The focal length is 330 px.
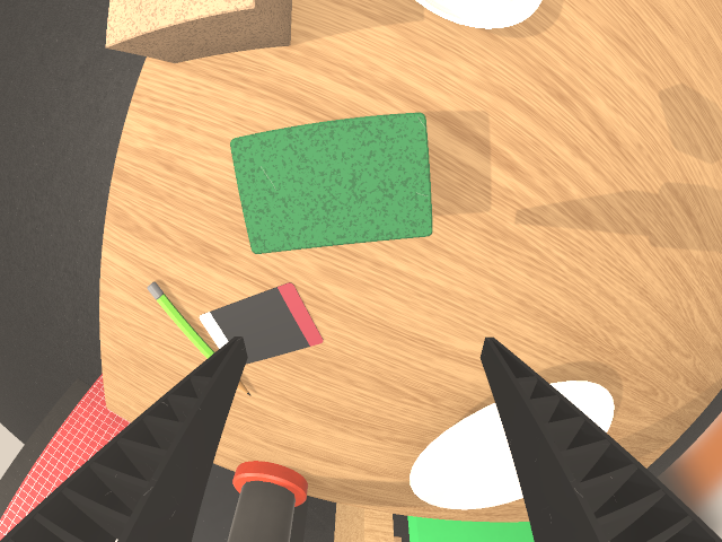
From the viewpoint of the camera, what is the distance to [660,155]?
17.1 cm

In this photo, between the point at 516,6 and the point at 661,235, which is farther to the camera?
the point at 661,235

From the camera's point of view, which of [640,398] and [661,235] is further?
[640,398]

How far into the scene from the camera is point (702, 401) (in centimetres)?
31.3

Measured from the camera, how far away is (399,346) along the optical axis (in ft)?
0.790

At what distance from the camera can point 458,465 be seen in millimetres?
308

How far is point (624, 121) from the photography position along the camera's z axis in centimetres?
16.5

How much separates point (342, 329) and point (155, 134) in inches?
7.51

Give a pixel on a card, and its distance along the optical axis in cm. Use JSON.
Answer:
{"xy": [265, 323], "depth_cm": 23.3}

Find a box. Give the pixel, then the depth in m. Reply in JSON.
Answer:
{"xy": [196, 27], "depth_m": 0.103}

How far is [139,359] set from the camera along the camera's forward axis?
0.256 metres

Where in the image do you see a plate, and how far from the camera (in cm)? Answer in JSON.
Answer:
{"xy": [484, 454], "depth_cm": 30.0}

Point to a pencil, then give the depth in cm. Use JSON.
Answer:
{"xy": [184, 324], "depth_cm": 22.9}

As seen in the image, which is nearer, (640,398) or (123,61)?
(640,398)

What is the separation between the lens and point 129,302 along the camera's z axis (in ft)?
0.753

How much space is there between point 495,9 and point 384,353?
0.815 feet

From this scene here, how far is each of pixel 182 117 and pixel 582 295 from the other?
1.050ft

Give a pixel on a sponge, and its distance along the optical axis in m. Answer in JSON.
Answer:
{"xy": [335, 182], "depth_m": 0.152}

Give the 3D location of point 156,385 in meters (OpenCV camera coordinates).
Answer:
(-0.205, 0.114, 0.270)

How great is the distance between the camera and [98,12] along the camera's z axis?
2.159 ft

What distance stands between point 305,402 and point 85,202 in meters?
1.331

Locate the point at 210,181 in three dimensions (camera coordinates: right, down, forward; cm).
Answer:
(-9.7, -5.8, 19.0)
